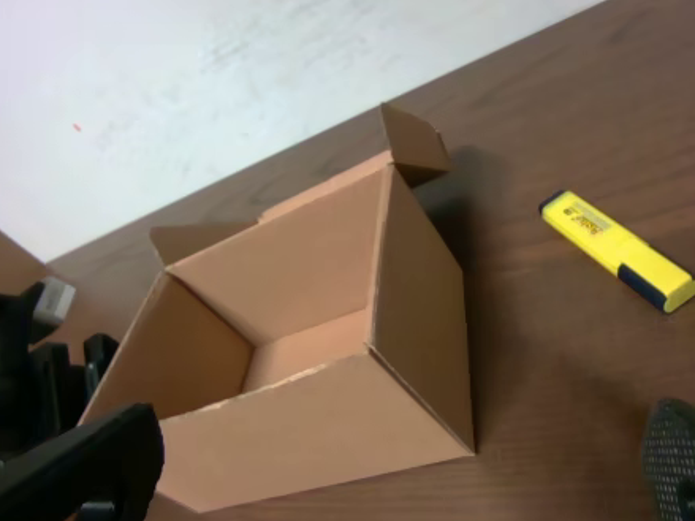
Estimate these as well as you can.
Looking at the picture, what's the actual width of the yellow marker at pixel x=659, y=279? Reply in plain English.
Around 0.9 inches across.
How far does the yellow marker at pixel x=659, y=279 sit from the box at pixel x=293, y=355? Reply in plain English.
Around 10.1 inches.
I'd like to know which is nearer the camera: the yellow marker at pixel x=659, y=279 or the box at pixel x=293, y=355. Reply in plain English.
That's the yellow marker.
